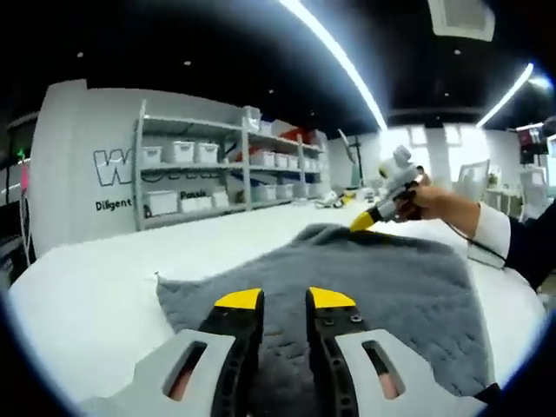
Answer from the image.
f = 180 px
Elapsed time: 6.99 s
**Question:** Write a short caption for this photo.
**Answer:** A gripper with yellow-tipped jaws is held over a grey cloth on a white table while a hand works a similar tool on the far side.

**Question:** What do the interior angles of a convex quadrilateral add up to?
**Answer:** The interior angles of a convex quadrilateral add up to 360 degrees.

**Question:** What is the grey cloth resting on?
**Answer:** A white table

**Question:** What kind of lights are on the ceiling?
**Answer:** Long, bright white strip lights

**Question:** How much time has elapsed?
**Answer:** 6.99 s

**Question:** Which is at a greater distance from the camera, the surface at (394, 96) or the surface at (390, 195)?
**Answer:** the surface at (394, 96)

